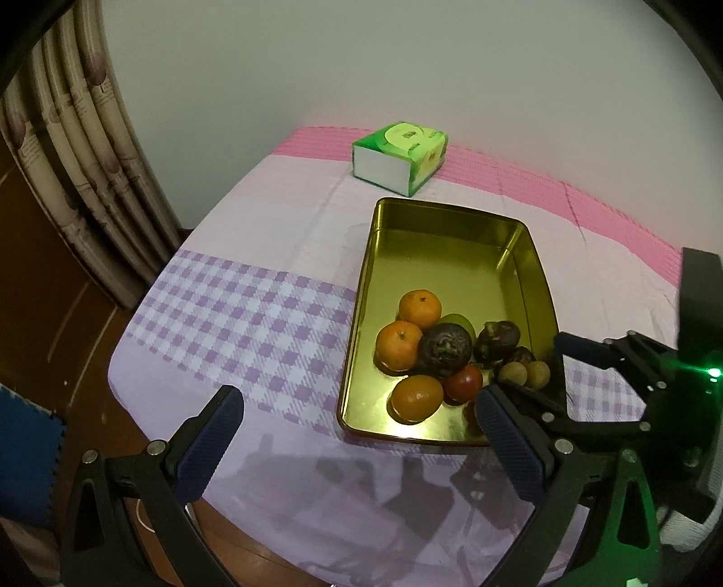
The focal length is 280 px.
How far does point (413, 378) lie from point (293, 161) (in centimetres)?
40.7

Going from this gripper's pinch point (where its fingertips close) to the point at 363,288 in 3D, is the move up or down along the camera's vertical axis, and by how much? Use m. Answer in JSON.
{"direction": "up", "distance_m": 0.050}

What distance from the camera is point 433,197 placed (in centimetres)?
36.4

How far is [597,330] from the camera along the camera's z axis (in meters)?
0.25

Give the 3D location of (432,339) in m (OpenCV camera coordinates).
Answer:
(0.052, 0.023, 0.196)

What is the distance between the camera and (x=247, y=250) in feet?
1.02

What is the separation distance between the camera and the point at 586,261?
30.8 centimetres

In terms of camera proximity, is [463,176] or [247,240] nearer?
[247,240]

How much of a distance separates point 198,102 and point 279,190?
479mm

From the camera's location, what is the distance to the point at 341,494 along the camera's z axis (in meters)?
0.18

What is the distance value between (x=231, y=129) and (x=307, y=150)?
12.14 inches

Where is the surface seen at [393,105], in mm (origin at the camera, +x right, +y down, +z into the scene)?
(64, -387, 431)

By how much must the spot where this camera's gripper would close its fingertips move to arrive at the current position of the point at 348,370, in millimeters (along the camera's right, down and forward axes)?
(-7, 8, 56)

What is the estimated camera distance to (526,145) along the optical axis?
399 mm

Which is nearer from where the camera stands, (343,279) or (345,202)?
(343,279)

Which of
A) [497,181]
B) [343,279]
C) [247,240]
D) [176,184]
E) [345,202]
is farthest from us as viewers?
[176,184]

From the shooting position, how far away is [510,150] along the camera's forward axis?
0.42 m

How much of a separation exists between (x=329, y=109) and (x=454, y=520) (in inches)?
26.40

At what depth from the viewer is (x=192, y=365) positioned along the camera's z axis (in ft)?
0.77

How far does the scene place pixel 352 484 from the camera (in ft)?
0.60

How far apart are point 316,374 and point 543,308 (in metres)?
0.22

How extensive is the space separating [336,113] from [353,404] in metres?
0.55

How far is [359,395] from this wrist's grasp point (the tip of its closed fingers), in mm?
99

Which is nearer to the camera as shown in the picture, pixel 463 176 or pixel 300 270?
pixel 300 270

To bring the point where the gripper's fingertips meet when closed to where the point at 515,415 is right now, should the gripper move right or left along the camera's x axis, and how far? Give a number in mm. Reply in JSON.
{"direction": "right", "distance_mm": 55}

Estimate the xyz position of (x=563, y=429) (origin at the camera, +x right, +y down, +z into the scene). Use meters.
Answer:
(0.107, 0.065, 0.108)

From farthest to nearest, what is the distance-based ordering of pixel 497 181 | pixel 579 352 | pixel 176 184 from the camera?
pixel 176 184, pixel 497 181, pixel 579 352
